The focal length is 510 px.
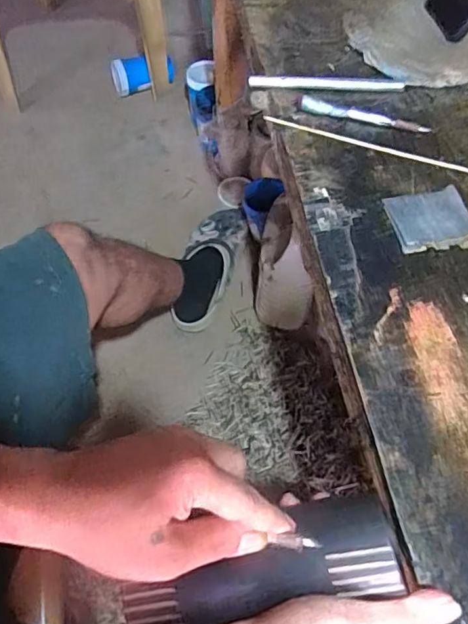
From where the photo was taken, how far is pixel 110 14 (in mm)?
1333

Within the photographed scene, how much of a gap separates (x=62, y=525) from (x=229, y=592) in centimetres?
12.3

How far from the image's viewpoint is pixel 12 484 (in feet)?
0.921

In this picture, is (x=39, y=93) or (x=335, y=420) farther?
(x=39, y=93)

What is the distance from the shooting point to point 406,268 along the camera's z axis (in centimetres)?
43.6

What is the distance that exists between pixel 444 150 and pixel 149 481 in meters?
0.410

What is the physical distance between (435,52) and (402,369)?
1.170 ft

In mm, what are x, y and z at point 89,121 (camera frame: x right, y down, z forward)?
(-355, -470, 1174)

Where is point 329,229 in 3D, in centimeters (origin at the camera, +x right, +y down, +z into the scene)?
(8.4, -7.6, 45.2)

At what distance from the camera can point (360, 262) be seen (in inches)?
17.22

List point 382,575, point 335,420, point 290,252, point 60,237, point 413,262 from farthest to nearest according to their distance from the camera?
point 335,420
point 290,252
point 60,237
point 413,262
point 382,575

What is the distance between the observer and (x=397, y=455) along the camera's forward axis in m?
0.373

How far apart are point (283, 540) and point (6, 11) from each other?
5.252 ft

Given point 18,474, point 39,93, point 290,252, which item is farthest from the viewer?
point 39,93

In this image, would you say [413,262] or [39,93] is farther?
[39,93]

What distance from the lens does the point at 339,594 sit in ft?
1.062

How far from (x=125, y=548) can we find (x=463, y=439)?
0.792 ft

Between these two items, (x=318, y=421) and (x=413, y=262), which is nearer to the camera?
(x=413, y=262)

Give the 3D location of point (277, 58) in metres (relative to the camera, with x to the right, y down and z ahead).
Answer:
(0.049, -0.288, 0.544)

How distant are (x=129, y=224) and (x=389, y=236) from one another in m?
0.734

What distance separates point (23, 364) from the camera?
46.9cm

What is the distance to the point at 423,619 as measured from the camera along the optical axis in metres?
0.319

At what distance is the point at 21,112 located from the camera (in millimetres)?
1216
